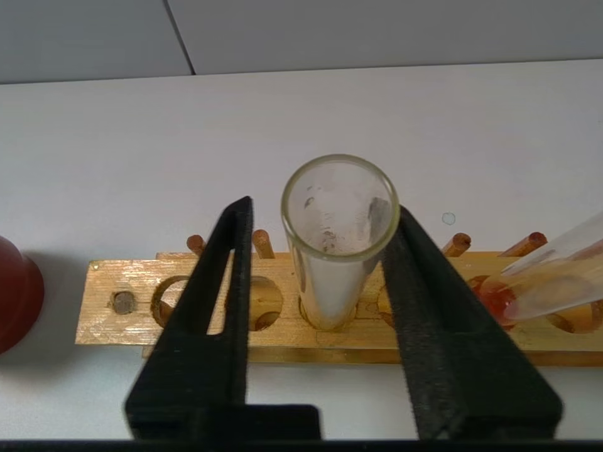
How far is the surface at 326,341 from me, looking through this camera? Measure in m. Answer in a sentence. It's 0.16 meters away.
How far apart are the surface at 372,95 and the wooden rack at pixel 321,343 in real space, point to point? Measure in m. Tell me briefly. Just about 0.22 meters.
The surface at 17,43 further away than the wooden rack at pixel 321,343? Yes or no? yes
